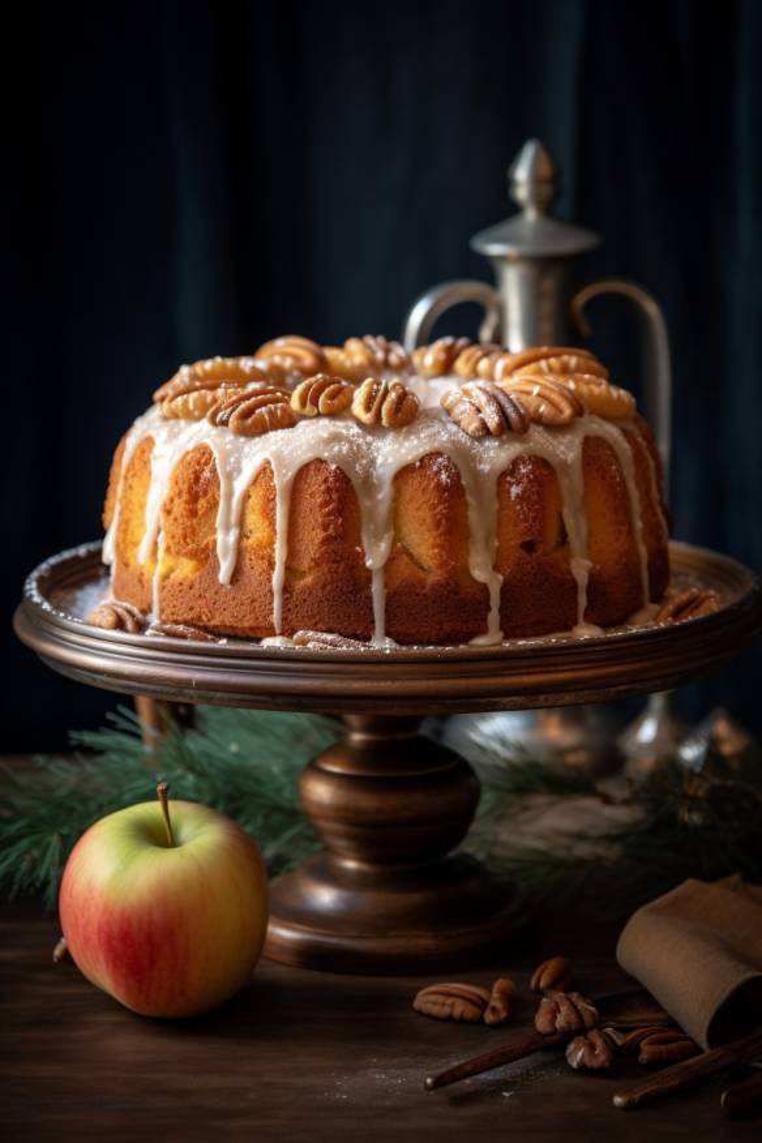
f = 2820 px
Camera-to-silver pitcher located at (x=549, y=322) range, in centimetres? Roughly is fine. -> roughly 142cm
How far does the apple located at (x=166, y=906) lie from the point of view of this shot, in centimetres? Roughly is fine. -> roughly 102cm
Between the silver pitcher located at (x=549, y=322) and the point at (x=219, y=596), how far is it, in centimetres? Roughly is fine. -> roughly 38cm
How far is the point at (x=341, y=534) from me, looking through this camera, in centimetres? Roughly is fine. -> roughly 108cm
